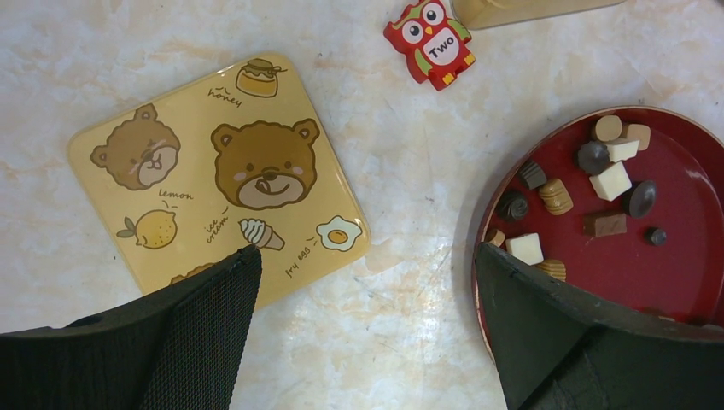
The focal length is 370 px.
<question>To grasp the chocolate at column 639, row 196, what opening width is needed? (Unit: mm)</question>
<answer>Close to 38 millimetres.</answer>
